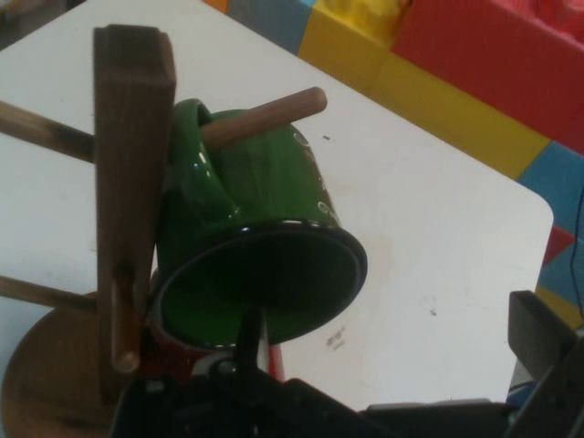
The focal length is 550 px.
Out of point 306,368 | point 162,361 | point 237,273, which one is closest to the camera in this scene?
point 237,273

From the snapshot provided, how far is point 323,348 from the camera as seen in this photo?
0.48m

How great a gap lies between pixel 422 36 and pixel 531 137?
0.25 m

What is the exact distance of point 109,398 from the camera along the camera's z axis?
1.246ft

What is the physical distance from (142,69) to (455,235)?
1.583 ft

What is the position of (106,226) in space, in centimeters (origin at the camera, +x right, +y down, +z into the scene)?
(-7.4, 0.3, 22.0)

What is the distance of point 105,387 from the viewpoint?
1.195 feet

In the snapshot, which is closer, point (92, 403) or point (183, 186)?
point (183, 186)

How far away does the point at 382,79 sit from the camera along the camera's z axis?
974mm

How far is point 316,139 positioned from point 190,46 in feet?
0.61

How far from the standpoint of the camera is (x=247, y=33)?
69.0cm

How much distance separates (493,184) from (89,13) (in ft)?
1.66

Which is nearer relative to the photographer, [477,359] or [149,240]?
[149,240]

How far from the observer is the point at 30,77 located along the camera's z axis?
1.831 feet

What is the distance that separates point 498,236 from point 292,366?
28.8 centimetres

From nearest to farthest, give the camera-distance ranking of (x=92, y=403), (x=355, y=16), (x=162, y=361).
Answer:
(x=162, y=361), (x=92, y=403), (x=355, y=16)

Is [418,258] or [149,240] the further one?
[418,258]

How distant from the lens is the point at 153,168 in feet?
0.65

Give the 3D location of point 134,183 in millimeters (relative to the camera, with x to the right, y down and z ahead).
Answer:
(-57, -12, 201)

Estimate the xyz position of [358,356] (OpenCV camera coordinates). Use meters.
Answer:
(0.057, 0.121, 0.481)

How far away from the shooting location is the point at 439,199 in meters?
0.62

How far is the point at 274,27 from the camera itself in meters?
1.00

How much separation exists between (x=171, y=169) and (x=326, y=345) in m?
0.31
